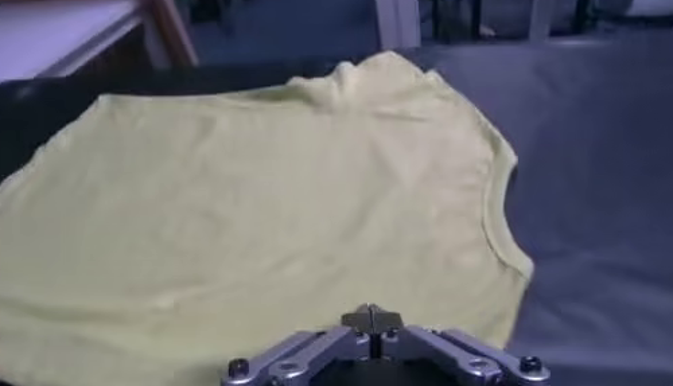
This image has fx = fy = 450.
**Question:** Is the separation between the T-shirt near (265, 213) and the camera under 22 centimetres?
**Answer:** No

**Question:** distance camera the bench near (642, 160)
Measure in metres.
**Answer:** 0.418 metres

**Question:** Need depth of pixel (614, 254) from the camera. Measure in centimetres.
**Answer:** 33.6 centimetres

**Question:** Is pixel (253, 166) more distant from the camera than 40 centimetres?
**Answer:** Yes

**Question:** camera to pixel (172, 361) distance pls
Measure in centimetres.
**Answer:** 32.2 centimetres

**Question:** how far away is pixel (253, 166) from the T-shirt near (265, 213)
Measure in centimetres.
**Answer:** 9.2 centimetres

